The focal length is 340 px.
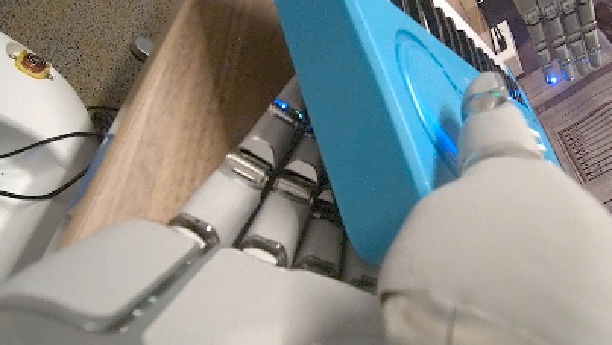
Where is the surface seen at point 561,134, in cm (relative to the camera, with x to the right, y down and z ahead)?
(59.7, -8.5, 69.9)

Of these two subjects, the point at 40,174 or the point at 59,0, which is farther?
the point at 59,0

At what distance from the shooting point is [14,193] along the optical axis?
0.561 m

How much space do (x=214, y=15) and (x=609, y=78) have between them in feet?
2.906

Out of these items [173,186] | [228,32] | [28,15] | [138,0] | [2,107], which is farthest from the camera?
[138,0]

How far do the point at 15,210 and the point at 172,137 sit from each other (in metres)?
0.545

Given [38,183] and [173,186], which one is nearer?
[173,186]

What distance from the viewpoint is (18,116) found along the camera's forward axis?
22.14 inches

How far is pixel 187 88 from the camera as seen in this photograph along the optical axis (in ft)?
0.506

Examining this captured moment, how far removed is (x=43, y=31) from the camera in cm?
91.2

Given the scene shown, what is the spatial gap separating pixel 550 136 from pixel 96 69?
3.639 feet

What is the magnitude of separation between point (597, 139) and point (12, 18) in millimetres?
1272

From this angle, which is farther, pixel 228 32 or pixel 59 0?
pixel 59 0

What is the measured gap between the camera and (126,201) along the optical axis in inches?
4.94

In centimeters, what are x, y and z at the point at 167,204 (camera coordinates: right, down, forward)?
(-4.7, 1.1, 13.3)

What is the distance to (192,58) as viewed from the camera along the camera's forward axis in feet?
0.530

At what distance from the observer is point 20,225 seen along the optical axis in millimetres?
559

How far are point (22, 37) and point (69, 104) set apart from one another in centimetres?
38.5

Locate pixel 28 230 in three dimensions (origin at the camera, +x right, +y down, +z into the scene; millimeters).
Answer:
(-375, 77, 560)

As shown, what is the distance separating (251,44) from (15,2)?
0.953 metres

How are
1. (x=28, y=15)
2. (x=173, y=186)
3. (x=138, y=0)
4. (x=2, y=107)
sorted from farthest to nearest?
(x=138, y=0) → (x=28, y=15) → (x=2, y=107) → (x=173, y=186)

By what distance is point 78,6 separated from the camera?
3.216 feet

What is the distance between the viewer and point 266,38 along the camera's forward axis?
198mm
